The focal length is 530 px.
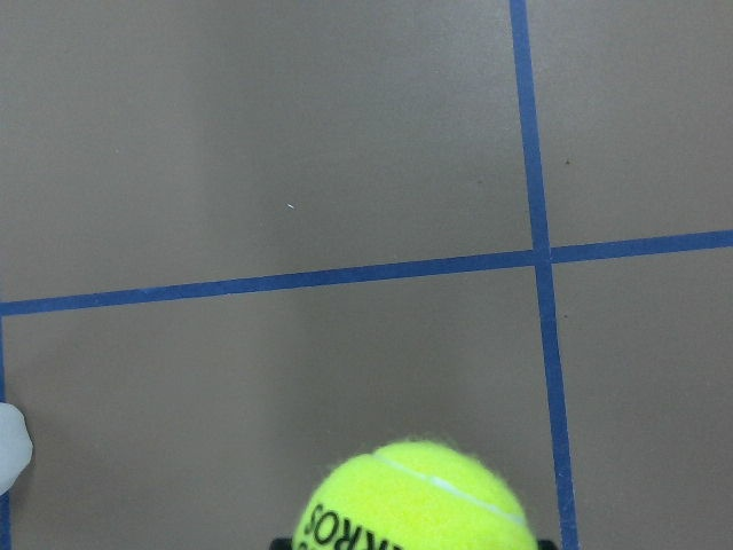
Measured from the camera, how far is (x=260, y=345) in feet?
1.18

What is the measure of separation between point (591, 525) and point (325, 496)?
0.848 feet

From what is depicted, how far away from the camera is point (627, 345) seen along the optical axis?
0.32m

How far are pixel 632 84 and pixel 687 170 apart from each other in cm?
6.3

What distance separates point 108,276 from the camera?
381mm

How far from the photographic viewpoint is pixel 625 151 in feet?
1.08

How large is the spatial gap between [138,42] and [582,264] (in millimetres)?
347

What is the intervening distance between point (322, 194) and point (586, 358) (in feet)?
0.66

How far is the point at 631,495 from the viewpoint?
0.32 m

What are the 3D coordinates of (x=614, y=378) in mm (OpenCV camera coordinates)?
(152, 65, 324)

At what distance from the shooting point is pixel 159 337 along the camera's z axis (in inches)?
14.68

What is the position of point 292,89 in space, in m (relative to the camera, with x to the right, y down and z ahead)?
(-0.051, -0.126, 0.364)

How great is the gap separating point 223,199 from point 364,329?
134 millimetres

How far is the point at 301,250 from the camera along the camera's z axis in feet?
1.18

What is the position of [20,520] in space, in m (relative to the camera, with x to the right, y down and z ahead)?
(-0.255, 0.182, 0.386)

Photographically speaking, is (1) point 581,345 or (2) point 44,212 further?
(2) point 44,212

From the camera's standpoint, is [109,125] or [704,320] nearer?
[704,320]

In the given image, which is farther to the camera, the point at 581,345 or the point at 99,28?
the point at 99,28

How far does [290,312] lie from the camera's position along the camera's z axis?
359 mm

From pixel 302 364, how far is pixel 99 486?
6.88 inches

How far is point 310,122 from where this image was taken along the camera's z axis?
0.36m
